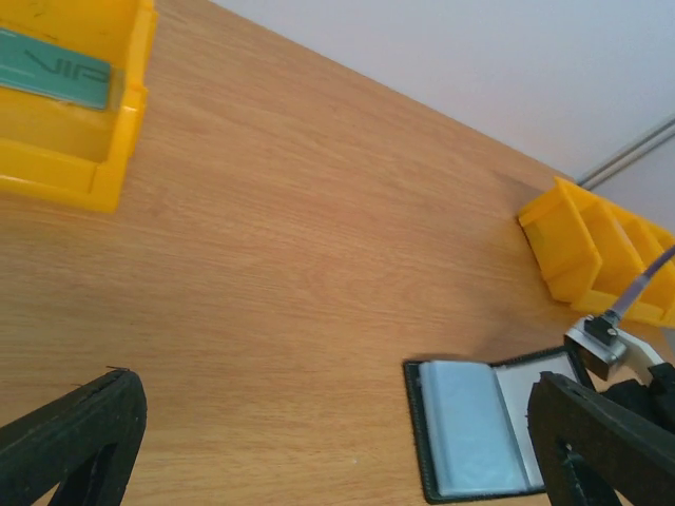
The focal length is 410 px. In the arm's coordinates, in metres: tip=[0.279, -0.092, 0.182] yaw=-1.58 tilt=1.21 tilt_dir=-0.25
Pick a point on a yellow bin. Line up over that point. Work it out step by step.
Yellow bin: pixel (45, 162)
Going straight down, the gripper lands at: (157, 495)
Gap right in the image ≈ -0.114 m
Gap up in the image ≈ 0.146 m
Image right, in the arm's axes = (cos(yaw), sin(yaw)) = (cos(-1.58), sin(-1.58)) = (-0.009, -1.000)
Image up, in the arm's axes = (-sin(yaw), cos(yaw)) = (1.000, -0.009)
Move = gap right * image right + gap up * image up = -0.114 * (-0.009, -1.000) + 0.146 * (1.000, -0.009) = (0.147, 0.113) m
Target = tip + move = (0.279, -0.092) + (0.147, 0.113) = (0.426, 0.021) m
Distance to move = sqrt(0.147^2 + 0.113^2) = 0.185 m
Already lined up (within 0.02 m)? 0.185 >= 0.02, so no
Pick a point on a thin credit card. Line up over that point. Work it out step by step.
Thin credit card: pixel (38, 67)
Going straight down, the gripper lands at: (157, 495)
Gap right in the image ≈ -0.163 m
Gap up in the image ≈ 0.258 m
Image right, in the arm's axes = (cos(yaw), sin(yaw)) = (cos(-1.58), sin(-1.58)) = (-0.009, -1.000)
Image up, in the arm's axes = (-sin(yaw), cos(yaw)) = (1.000, -0.009)
Move = gap right * image right + gap up * image up = -0.163 * (-0.009, -1.000) + 0.258 * (1.000, -0.009) = (0.259, 0.161) m
Target = tip + move = (0.279, -0.092) + (0.259, 0.161) = (0.538, 0.069) m
Distance to move = sqrt(0.259^2 + 0.161^2) = 0.305 m
Already lined up (within 0.02 m)? 0.305 >= 0.02, so no
